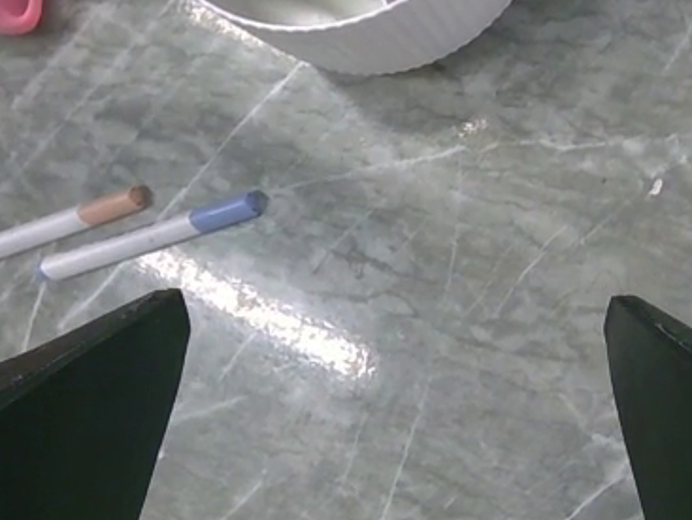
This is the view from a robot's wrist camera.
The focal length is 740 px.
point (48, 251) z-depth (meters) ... 0.396
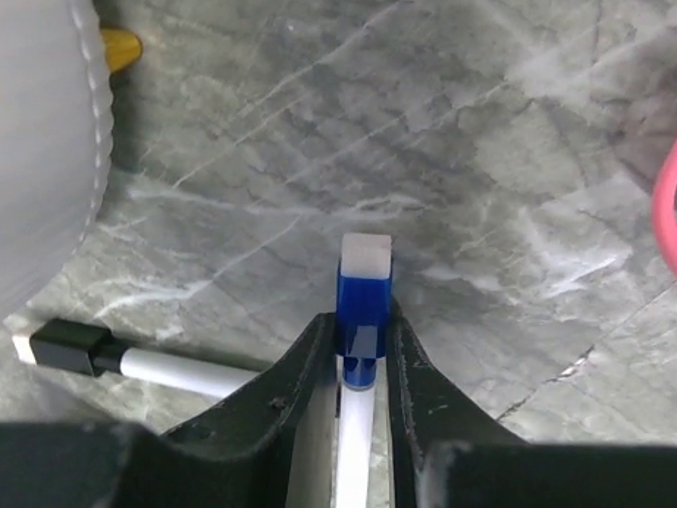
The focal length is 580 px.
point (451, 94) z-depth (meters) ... 0.118
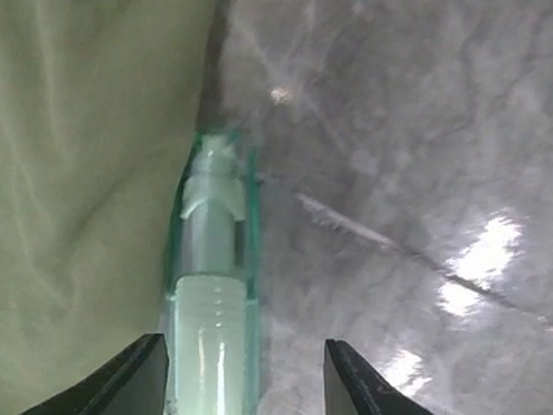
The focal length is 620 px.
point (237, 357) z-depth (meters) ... 0.157
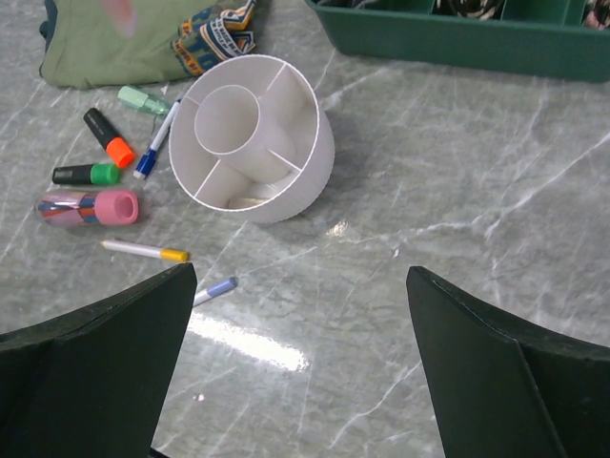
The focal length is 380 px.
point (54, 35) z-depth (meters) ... 0.539
